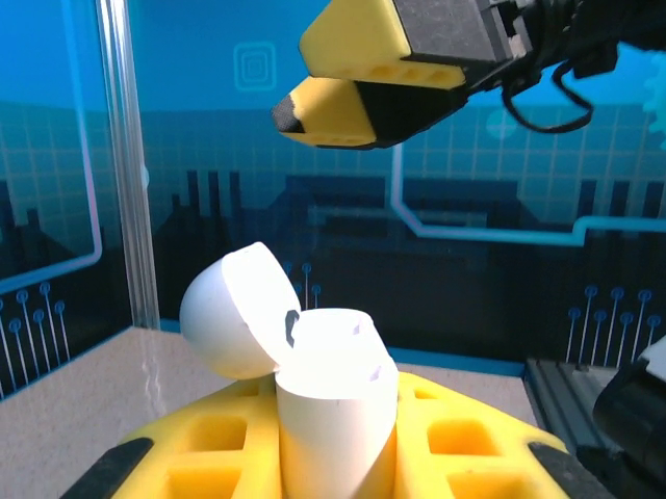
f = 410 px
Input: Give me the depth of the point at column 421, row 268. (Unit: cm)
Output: 68.3 cm.
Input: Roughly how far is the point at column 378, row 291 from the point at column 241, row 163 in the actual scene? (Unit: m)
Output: Approximately 0.331 m.
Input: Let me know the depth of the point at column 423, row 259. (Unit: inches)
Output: Approximately 26.7 in.
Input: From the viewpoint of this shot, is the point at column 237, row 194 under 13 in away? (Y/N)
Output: N
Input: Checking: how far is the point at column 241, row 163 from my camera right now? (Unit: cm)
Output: I'd estimate 72.2 cm.
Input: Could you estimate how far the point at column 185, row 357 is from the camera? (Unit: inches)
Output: About 26.5 in from the camera.
